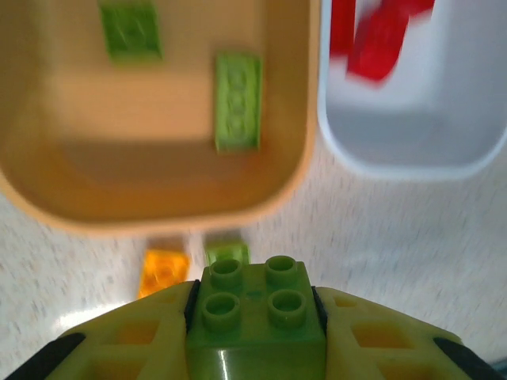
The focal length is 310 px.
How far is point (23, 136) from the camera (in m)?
0.165
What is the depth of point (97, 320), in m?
0.068
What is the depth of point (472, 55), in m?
0.255
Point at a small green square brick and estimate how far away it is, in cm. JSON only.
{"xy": [131, 25], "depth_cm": 17.8}
